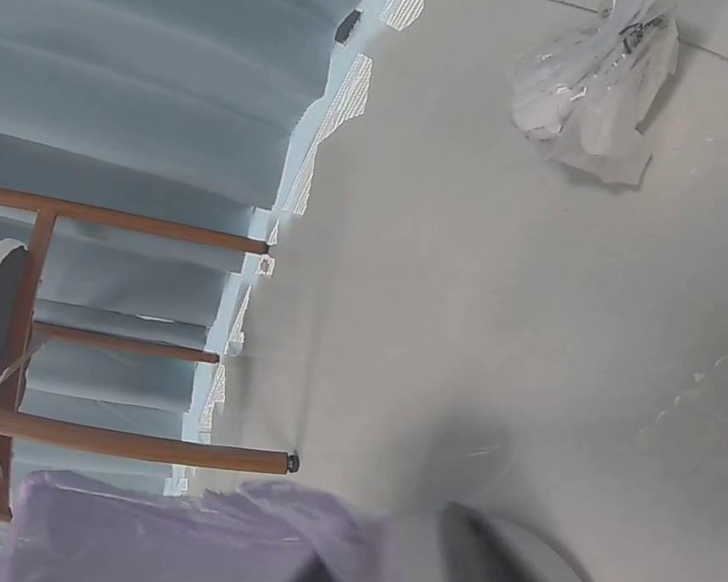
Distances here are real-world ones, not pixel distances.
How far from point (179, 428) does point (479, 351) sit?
1022mm

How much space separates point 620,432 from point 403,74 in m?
0.445

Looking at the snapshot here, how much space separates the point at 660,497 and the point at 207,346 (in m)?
0.955

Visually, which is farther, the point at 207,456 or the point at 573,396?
the point at 207,456

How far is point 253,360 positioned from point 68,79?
1.796 feet

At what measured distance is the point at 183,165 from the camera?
65.6 cm

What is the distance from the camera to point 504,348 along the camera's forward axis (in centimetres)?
27.1

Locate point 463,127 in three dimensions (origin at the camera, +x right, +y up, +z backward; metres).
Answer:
(0.085, 0.143, -0.357)

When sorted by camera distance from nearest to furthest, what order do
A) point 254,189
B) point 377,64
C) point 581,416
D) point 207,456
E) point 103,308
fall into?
point 581,416 < point 207,456 < point 377,64 < point 254,189 < point 103,308

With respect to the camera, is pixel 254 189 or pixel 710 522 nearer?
pixel 710 522

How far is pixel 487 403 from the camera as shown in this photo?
0.274 m

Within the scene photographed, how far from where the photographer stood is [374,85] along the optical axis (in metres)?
0.547

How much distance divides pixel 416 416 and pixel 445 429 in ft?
0.121

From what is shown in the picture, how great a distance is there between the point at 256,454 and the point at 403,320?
26.6cm

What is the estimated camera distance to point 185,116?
0.656m

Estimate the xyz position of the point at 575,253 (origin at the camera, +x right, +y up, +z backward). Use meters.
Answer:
(0.124, 0.022, -0.236)

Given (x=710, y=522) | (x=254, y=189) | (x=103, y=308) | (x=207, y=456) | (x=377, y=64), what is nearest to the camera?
(x=710, y=522)

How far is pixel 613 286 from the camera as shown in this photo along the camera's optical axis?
8.28 inches

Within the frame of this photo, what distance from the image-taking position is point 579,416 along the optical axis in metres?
0.213

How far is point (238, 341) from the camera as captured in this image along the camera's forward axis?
868 millimetres

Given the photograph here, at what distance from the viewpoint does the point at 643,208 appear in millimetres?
202

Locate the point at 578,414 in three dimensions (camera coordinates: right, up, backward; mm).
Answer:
(116, -68, -214)

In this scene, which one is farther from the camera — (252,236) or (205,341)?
(205,341)
